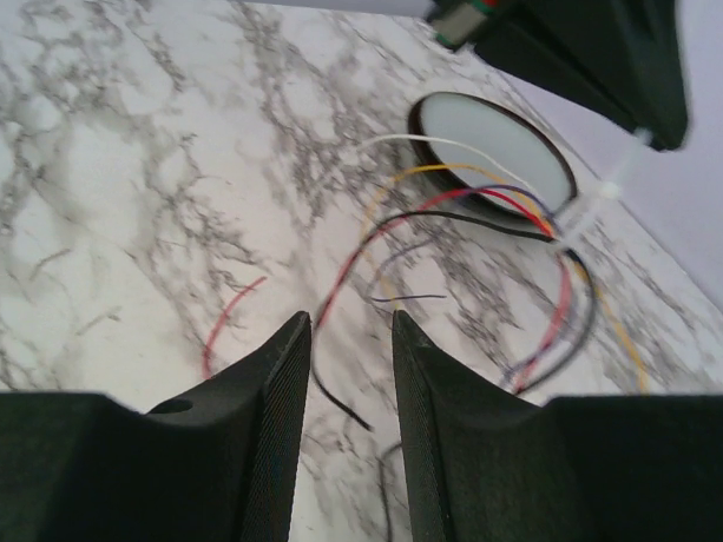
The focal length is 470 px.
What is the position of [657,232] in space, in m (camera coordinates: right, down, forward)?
(0.372, -0.048, 0.577)

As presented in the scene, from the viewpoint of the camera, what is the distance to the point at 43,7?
444 mm

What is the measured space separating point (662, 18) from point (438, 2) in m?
0.073

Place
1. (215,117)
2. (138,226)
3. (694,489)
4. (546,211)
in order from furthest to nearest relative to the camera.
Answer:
(546,211) → (215,117) → (138,226) → (694,489)

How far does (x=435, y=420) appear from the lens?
0.067 m

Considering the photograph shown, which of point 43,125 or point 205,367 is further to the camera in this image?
point 43,125

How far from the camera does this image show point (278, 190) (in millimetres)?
399

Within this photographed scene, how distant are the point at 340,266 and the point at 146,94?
242 mm

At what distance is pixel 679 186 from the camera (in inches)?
21.78

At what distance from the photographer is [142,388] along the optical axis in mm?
268

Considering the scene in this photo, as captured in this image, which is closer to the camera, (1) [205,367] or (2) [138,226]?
(1) [205,367]

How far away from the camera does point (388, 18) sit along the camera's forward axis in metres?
0.679

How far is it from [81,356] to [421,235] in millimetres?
280

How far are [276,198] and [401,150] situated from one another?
0.543ft

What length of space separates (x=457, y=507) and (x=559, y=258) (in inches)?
17.83

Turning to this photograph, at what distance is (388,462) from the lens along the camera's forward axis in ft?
0.950

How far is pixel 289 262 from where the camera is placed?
0.357m

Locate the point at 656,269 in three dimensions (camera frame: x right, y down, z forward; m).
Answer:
(0.330, -0.002, 0.514)

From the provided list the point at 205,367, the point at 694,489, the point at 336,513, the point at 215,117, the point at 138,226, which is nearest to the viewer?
the point at 694,489

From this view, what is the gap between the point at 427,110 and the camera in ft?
1.651

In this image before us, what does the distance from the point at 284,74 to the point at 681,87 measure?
1.398 feet

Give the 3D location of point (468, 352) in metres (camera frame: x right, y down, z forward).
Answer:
(0.083, 0.064, 0.361)

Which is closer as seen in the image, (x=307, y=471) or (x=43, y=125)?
(x=307, y=471)
